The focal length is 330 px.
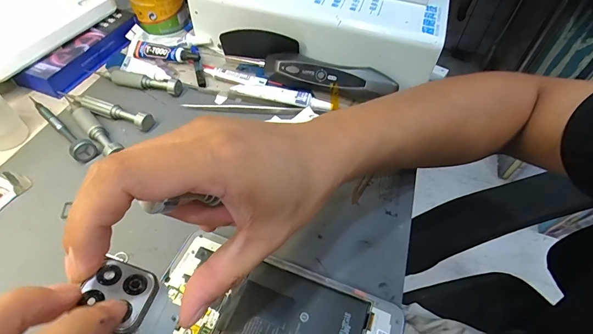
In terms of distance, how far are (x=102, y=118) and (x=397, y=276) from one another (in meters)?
0.305

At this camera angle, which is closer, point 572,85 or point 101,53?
point 572,85

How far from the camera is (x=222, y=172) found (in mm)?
129

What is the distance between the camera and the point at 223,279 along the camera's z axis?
0.484ft

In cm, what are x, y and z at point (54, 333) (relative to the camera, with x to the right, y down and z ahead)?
(-7.7, 5.3, 10.4)

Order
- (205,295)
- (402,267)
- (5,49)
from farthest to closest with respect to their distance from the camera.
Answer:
1. (5,49)
2. (402,267)
3. (205,295)

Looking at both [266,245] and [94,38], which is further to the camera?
[94,38]

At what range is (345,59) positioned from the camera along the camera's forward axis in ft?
1.194

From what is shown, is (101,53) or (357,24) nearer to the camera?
(357,24)

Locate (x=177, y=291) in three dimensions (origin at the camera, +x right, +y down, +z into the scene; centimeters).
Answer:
(-8.0, 8.4, 22.1)

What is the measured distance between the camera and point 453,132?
239 mm

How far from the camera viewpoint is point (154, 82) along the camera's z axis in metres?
0.348

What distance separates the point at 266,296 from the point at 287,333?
0.027 meters

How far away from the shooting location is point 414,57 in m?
0.335

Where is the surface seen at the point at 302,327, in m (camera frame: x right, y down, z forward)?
(0.004, 0.102, 0.209)

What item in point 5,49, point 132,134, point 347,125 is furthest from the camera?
point 5,49

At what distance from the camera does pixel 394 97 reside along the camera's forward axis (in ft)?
0.760

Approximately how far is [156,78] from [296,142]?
258 millimetres

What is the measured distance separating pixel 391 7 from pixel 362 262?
0.909 ft

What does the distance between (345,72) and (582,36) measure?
1.097 metres

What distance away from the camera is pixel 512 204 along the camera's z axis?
42.0 cm

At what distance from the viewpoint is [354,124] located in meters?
0.197

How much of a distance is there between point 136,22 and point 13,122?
19.8cm
